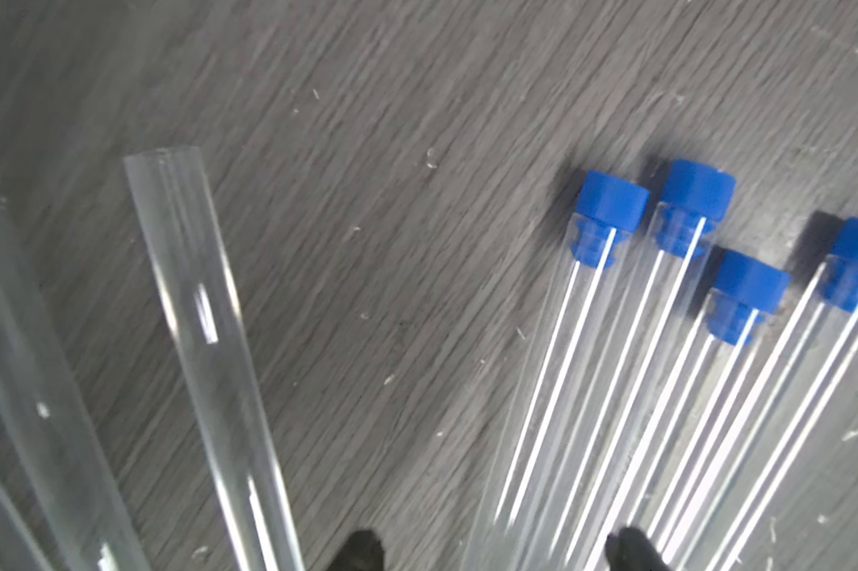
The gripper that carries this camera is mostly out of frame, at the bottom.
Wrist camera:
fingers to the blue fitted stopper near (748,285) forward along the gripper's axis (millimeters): 53
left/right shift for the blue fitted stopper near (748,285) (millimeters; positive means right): 66
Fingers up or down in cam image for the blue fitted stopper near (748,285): up
